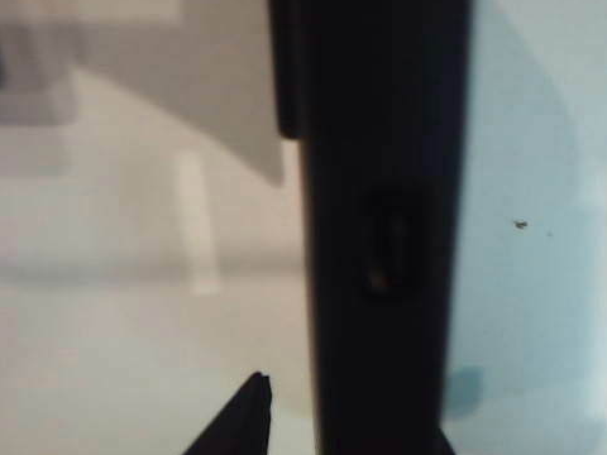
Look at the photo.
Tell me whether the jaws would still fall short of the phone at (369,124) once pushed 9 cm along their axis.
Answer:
no
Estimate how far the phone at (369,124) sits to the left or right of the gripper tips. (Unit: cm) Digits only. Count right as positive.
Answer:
0.4
